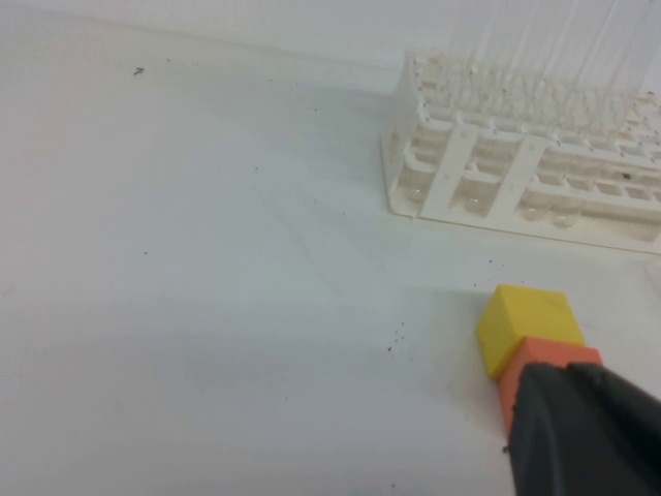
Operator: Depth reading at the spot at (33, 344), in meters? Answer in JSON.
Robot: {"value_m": 0.271}
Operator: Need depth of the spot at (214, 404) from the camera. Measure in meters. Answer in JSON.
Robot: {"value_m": 0.259}
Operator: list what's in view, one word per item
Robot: table, rack, tubes, blocks, gripper
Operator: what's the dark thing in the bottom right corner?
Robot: part of the gripper
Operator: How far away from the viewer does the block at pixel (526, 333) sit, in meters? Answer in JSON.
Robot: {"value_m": 0.274}
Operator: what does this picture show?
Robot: A white tabletop with a white rack of clear tubes at the upper right, and a yellow block and an orange-red block near a dark gripper at the lower right.
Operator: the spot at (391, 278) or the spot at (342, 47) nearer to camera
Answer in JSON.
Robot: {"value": "spot at (391, 278)"}
